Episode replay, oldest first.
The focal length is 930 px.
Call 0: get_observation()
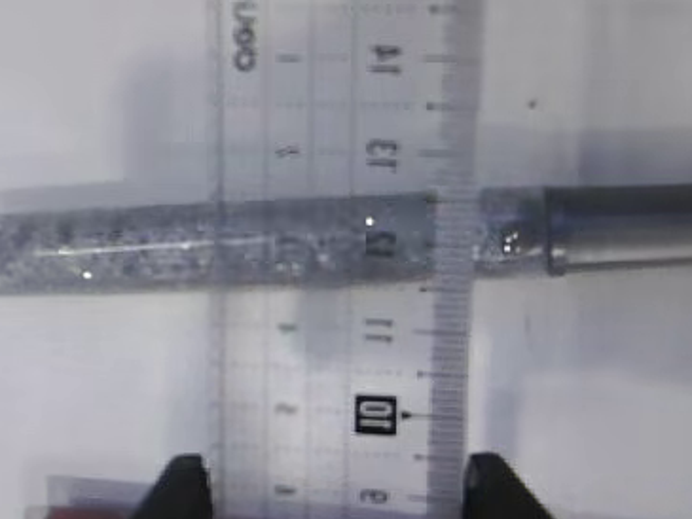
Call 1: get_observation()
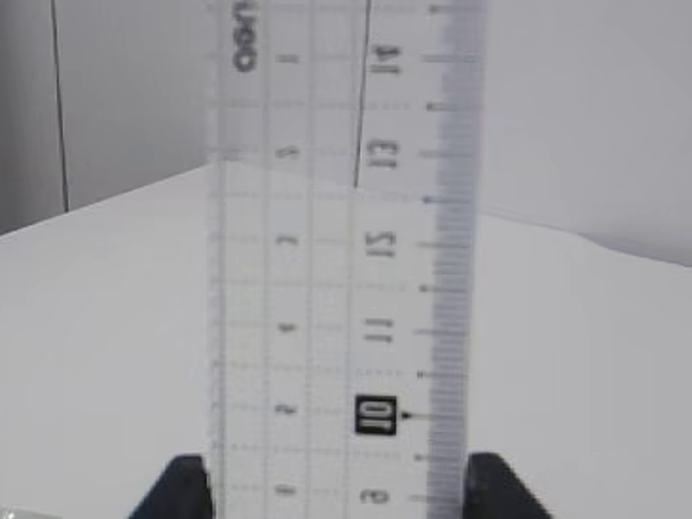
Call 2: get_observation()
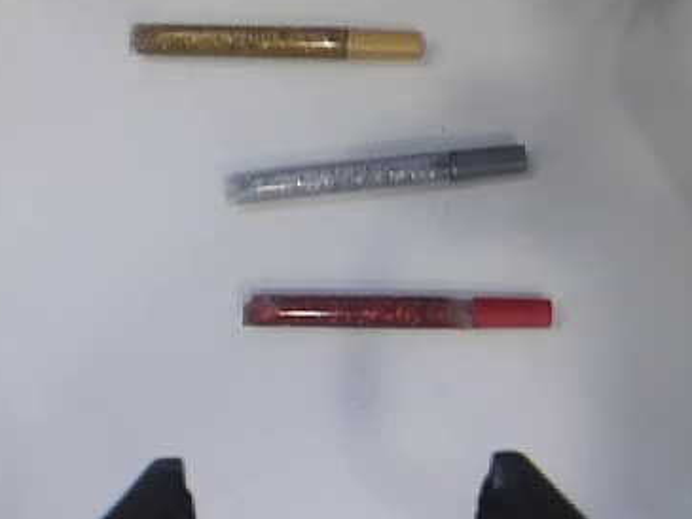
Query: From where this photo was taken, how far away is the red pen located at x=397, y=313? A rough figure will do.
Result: 39 centimeters.
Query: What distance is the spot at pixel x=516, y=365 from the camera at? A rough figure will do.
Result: 39 centimeters.
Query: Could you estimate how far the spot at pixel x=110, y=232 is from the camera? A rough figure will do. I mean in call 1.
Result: 81 centimeters.
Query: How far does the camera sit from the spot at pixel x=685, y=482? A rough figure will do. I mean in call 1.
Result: 50 centimeters.
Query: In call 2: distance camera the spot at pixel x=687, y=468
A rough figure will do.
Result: 38 centimeters.
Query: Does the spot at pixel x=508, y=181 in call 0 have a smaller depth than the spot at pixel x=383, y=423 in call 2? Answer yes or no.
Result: Yes.
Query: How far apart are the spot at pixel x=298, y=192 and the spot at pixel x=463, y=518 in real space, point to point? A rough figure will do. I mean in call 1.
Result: 4 centimeters.
